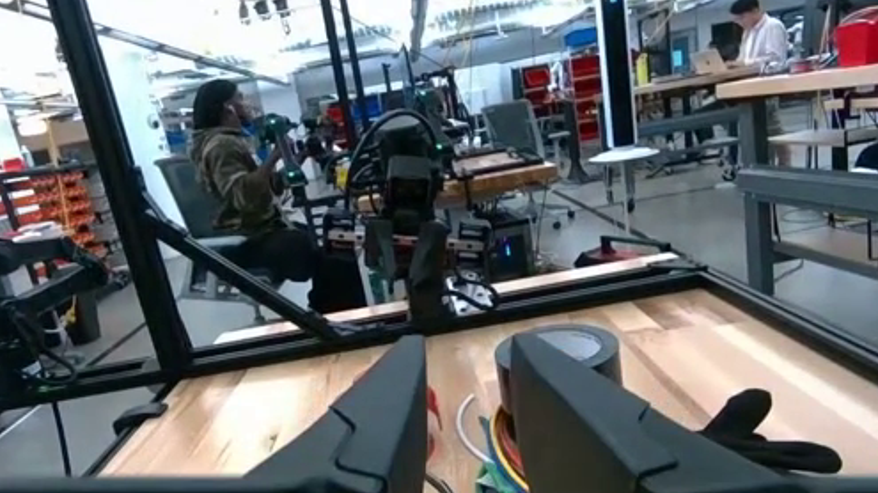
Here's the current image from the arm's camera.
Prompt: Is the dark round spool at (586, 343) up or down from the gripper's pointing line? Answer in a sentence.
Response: Shift down.

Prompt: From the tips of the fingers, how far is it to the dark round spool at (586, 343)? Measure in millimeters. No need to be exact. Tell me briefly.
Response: 419 mm.

